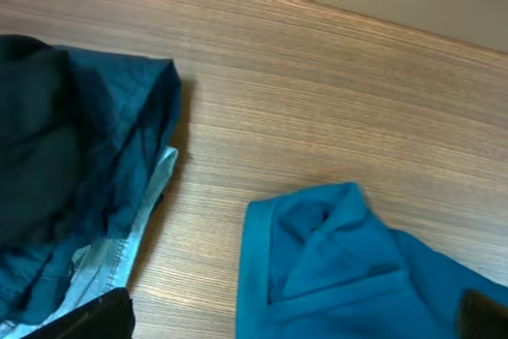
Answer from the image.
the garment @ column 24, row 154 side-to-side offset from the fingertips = left by 21cm
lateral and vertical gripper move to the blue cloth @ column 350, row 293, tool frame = right by 6cm; down by 19cm
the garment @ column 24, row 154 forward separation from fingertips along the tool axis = 17cm
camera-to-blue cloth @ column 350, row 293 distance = 36cm
